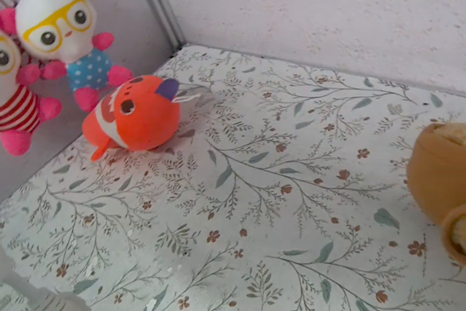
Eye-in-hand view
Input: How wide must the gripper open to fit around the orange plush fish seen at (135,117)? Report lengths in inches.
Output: 3.9 inches
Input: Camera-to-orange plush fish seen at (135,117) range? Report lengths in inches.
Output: 21.6 inches
